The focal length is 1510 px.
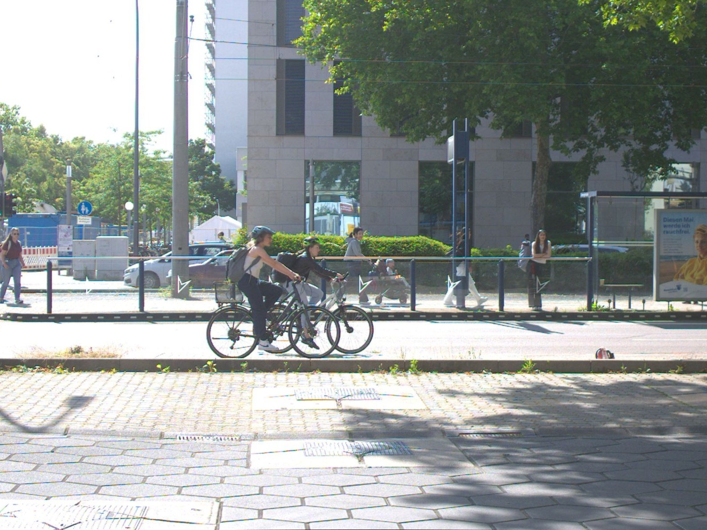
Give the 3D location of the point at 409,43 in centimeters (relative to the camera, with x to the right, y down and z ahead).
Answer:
(210, -824, 5654)

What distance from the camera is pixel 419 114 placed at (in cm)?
5661

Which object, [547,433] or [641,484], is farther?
[547,433]

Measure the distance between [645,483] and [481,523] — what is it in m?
1.94

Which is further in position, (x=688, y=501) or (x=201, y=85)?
(x=201, y=85)

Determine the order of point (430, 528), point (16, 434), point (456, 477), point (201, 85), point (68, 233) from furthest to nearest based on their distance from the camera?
point (68, 233)
point (201, 85)
point (16, 434)
point (456, 477)
point (430, 528)

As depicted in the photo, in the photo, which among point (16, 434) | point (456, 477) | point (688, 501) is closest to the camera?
point (688, 501)

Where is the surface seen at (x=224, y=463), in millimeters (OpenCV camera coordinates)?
(-913, 1396, 10735)

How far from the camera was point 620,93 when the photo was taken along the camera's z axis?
53.9 meters

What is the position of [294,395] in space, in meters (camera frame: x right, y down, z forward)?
(-0.55, 1.22, 14.20)

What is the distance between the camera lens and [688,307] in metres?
31.1

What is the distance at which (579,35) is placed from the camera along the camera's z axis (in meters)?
53.8

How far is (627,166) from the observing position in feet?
219

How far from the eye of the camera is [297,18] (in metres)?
66.5

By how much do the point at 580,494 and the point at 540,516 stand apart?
882 millimetres

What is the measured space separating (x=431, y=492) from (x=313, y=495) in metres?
0.82

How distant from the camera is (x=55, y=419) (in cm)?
1272

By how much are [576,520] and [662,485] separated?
1399mm

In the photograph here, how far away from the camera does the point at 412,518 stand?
8551 millimetres

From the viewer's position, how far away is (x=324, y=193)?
61618 millimetres

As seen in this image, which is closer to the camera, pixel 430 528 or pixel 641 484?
pixel 430 528

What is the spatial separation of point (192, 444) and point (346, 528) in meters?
3.80

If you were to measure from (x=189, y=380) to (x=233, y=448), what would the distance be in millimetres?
3794
